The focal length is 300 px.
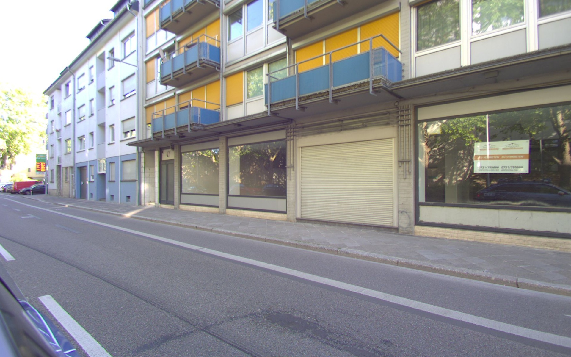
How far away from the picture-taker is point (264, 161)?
20583 mm

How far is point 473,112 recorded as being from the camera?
6.97 meters

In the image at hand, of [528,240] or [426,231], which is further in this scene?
[426,231]

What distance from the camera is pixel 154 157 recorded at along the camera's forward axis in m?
18.9

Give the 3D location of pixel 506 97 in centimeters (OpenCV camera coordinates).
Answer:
(499, -171, 656)

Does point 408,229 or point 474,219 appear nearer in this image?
point 474,219

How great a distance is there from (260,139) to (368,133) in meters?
4.61

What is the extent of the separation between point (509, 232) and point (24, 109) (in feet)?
340

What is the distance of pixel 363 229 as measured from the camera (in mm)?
8758

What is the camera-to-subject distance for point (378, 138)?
336 inches

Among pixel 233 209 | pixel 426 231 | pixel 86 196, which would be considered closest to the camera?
pixel 426 231

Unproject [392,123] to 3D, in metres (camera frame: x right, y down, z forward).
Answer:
(3.08, -1.44, 8.24)

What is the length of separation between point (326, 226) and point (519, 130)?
8.52 m

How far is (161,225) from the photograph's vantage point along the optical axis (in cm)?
1157

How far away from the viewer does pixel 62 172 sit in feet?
106

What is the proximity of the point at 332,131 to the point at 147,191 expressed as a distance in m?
13.7

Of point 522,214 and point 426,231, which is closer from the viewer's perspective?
point 522,214

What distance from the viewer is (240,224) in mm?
10220

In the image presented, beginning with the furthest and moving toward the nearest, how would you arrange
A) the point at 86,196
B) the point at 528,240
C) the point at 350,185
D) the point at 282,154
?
the point at 86,196, the point at 282,154, the point at 350,185, the point at 528,240

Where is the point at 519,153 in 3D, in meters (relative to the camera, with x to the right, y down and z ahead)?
(5.16, -0.51, 6.43)

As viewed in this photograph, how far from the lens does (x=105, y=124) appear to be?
23073 mm

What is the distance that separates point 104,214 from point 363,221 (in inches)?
571

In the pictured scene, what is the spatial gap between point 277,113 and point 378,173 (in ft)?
11.9
